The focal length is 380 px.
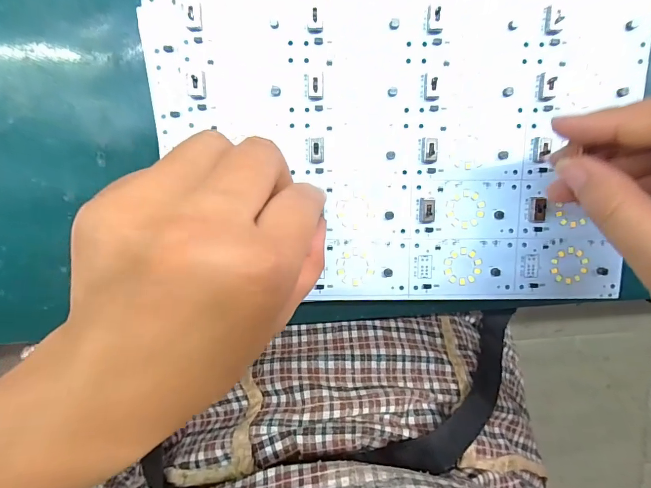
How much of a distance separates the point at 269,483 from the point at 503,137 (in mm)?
212

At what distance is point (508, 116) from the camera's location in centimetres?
20.0

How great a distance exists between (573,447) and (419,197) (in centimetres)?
134.1

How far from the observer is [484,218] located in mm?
209

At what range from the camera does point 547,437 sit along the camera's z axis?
1211 mm

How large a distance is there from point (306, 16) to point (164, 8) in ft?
0.231

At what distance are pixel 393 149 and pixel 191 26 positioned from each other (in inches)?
4.63

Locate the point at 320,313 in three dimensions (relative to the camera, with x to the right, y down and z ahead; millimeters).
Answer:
(-3, 49, 277)

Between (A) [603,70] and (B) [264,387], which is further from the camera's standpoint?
(B) [264,387]

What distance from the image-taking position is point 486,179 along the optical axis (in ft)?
0.674

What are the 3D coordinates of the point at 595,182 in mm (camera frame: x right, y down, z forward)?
(109, -25, 151)

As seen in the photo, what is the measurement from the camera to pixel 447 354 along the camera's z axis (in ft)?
0.890

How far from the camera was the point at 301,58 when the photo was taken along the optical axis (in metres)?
0.195

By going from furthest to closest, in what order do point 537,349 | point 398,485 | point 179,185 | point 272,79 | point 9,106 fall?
point 537,349 → point 9,106 → point 272,79 → point 398,485 → point 179,185

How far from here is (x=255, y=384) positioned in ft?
0.808

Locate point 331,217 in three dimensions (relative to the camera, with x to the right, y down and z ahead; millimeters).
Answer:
(4, -15, 210)

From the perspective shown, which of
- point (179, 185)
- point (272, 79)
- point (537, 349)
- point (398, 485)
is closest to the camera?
point (179, 185)

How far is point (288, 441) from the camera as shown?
236 millimetres

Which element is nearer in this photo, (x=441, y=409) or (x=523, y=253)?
(x=523, y=253)

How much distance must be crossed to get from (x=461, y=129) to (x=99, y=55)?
0.664 feet

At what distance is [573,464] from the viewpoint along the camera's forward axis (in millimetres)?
1153

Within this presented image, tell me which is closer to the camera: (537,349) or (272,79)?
(272,79)

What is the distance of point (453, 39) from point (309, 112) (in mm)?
81
